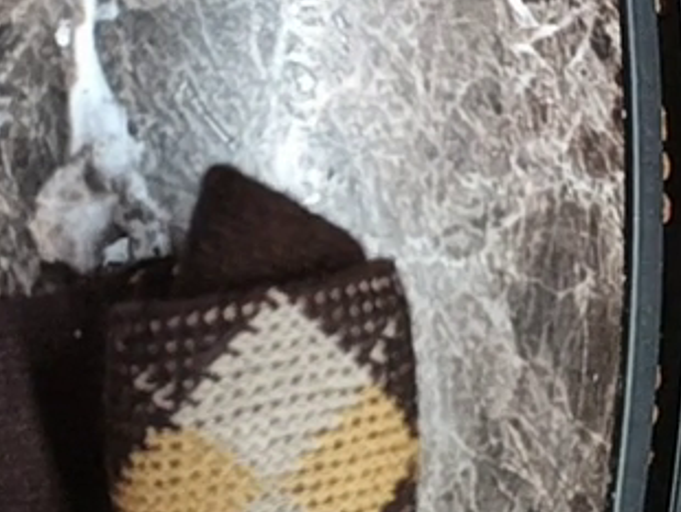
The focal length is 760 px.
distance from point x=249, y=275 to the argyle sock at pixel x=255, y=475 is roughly 2 cm
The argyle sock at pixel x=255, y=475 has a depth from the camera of 7 cm.
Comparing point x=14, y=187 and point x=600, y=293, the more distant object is point x=600, y=293.
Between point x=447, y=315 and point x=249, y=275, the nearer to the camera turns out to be point x=249, y=275.
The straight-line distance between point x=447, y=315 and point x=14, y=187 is 7 cm.
